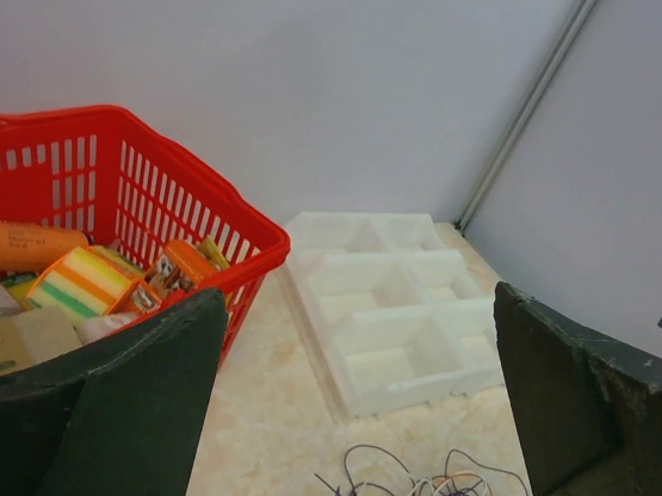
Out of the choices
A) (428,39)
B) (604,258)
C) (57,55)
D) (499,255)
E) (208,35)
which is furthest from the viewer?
(499,255)

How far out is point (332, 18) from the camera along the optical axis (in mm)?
663

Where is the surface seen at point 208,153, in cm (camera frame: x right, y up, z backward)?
(-18.8, 14.6, -72.1)

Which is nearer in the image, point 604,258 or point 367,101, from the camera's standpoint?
point 367,101

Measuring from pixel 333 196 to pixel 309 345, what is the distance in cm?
32.0

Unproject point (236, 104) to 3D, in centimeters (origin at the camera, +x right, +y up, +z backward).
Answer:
(-13.8, 21.2, -68.8)

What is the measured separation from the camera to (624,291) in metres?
0.84

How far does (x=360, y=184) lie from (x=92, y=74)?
1.627 feet

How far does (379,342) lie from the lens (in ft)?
2.35

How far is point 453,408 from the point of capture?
2.252 ft

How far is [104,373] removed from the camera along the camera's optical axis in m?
0.08

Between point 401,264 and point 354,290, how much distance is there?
0.09 m

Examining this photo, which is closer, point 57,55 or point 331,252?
point 57,55

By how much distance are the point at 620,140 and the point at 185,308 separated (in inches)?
36.30

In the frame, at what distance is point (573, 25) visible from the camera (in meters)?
0.86

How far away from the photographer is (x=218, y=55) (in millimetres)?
628

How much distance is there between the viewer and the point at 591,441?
0.08 metres
